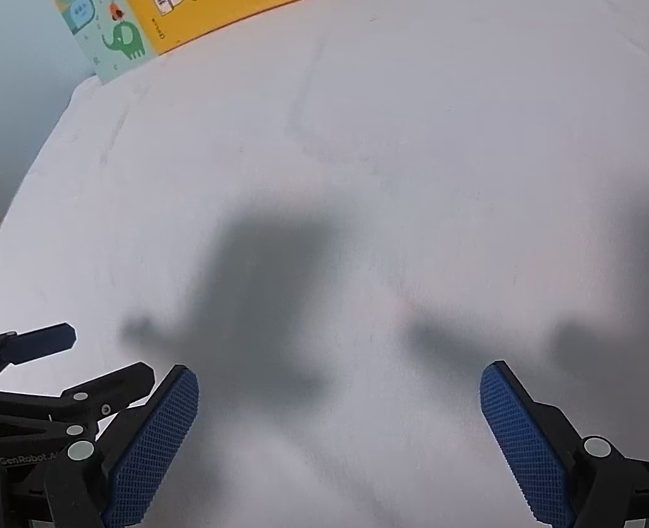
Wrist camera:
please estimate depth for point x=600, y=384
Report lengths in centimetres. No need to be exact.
roughly 14 cm
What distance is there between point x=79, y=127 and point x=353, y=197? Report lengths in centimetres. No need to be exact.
roughly 62 cm
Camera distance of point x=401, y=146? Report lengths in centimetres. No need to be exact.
roughly 25 cm
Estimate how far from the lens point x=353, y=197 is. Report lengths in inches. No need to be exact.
roughly 10 in
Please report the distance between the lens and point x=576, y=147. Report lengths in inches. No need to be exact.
roughly 8 in
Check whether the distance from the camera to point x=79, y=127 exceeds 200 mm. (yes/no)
yes
